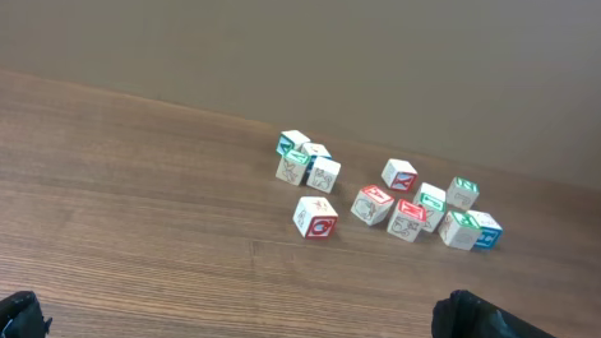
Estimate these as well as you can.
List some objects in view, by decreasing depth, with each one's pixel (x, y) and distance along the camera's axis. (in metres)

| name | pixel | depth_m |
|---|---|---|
| white letter block | [462, 193] | 0.543 |
| white letter block | [397, 174] | 0.541 |
| white letter block | [294, 139] | 0.541 |
| white letter block | [314, 151] | 0.529 |
| white letter block | [430, 198] | 0.495 |
| white letter block | [323, 175] | 0.492 |
| white letter block | [292, 166] | 0.492 |
| white letter block | [491, 231] | 0.466 |
| white letter block | [371, 204] | 0.458 |
| white letter block | [458, 230] | 0.457 |
| white letter block | [407, 218] | 0.447 |
| white letter block | [314, 217] | 0.406 |

